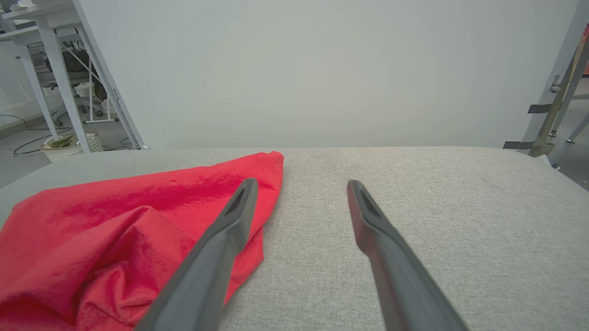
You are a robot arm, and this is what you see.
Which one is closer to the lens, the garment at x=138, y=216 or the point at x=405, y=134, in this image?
the garment at x=138, y=216
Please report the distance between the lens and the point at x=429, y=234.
23.7 centimetres
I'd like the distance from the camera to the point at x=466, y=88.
50.0 centimetres
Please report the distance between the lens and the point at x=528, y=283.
18.4 centimetres
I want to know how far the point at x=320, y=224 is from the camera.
25.8 centimetres
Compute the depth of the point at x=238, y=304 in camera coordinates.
19.2 centimetres
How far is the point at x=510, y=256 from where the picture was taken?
20.7 centimetres
